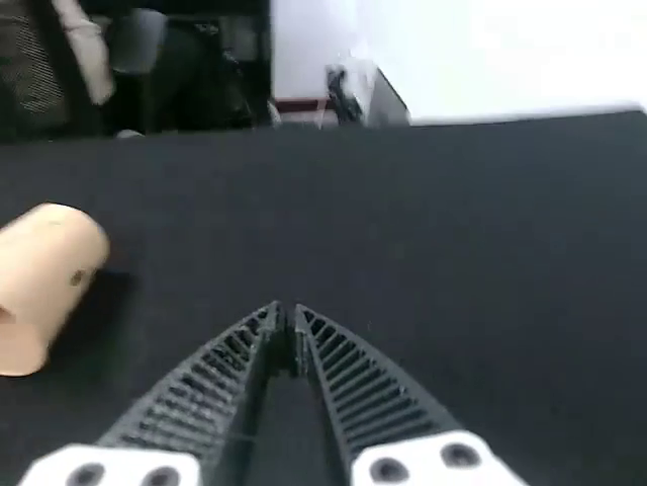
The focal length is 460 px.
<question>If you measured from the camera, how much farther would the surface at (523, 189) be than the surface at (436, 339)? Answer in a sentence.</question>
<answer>Measured from the camera, the surface at (523, 189) sits behind the surface at (436, 339) by 8.9 centimetres.</answer>
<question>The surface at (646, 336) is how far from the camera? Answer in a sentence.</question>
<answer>By my estimate, the surface at (646, 336) is 26.3 centimetres from the camera.</answer>
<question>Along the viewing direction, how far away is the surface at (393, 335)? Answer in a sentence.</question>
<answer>From where the picture was taken, the surface at (393, 335) is about 25.8 centimetres away.</answer>
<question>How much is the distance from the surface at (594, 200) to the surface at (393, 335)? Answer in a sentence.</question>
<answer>The distance from the surface at (594, 200) to the surface at (393, 335) is 19.8 centimetres.</answer>
